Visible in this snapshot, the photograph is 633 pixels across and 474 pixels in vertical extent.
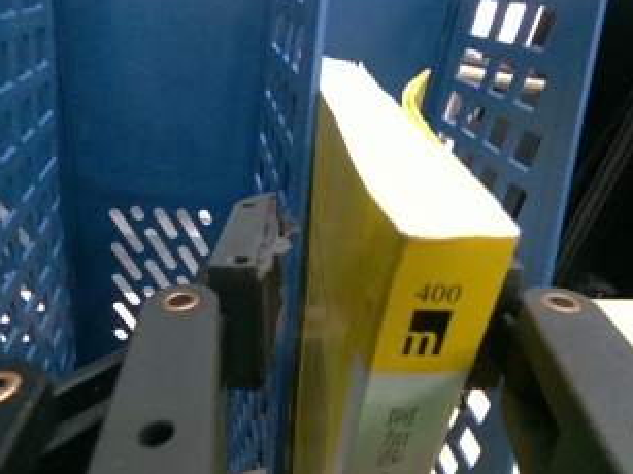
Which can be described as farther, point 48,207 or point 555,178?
point 48,207

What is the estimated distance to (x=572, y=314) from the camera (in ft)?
0.238

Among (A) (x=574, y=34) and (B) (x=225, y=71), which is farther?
(B) (x=225, y=71)

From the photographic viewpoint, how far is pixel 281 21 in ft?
0.523

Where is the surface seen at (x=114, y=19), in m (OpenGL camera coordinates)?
(-0.079, 0.085, -0.174)

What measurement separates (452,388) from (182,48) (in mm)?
169

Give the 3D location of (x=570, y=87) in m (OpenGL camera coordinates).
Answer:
(0.077, 0.045, -0.135)

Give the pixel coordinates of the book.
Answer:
(396, 301)

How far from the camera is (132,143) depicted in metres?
0.199

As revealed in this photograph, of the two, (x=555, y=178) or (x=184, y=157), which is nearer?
(x=555, y=178)

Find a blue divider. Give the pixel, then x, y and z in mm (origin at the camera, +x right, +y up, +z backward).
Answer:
(293, 198), at (-6, 10, -113)

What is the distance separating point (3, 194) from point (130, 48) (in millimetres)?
83

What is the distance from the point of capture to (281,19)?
0.523 feet

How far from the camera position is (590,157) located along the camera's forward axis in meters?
1.458

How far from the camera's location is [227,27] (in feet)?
0.602

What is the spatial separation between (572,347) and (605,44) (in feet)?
5.097

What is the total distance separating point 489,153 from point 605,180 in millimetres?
1457

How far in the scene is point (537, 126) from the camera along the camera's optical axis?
147 mm

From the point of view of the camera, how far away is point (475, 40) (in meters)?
0.179
